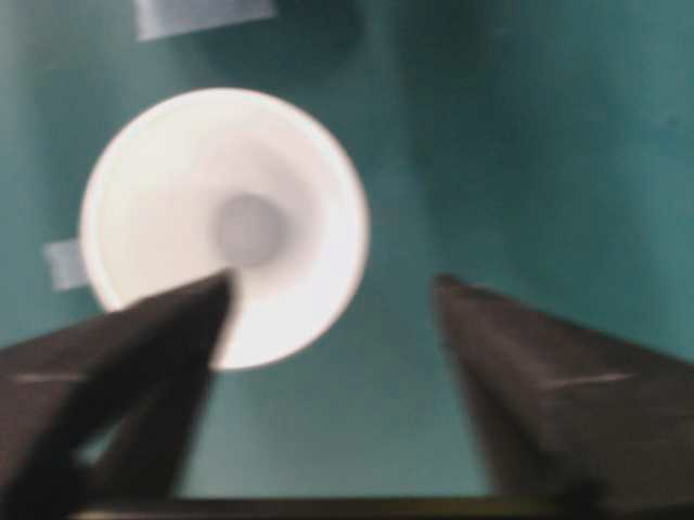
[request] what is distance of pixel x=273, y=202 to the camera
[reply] approx. 10.4 in
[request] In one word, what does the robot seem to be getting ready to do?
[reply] Grasping
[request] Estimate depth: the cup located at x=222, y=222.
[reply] approx. 10.4 in
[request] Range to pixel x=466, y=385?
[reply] approx. 5.3 in
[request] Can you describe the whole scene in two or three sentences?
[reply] A round white object like a cup or bowl, with a grey spot in its middle, sits on a teal surface. Two dark, blurry gripper jaws reach in from the bottom of the view. Pale patches show near the top edge and at the left.
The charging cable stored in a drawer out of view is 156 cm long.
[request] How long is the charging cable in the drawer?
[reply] The charging cable is 156 cm long.
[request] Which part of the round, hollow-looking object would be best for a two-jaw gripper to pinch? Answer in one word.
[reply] Rim
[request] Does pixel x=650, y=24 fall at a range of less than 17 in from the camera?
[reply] yes
